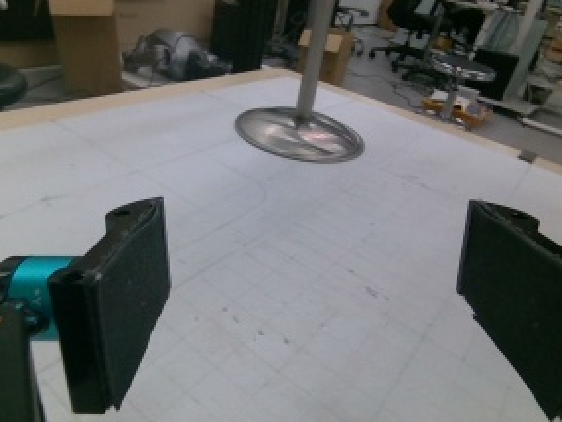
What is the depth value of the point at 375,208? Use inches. 14.7 in
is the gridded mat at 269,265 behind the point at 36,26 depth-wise No
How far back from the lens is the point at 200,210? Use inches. 12.8 in
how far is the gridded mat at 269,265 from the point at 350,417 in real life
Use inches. 4.4 in
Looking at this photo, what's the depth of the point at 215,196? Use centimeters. 34.5 cm
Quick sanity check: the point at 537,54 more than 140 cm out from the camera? Yes
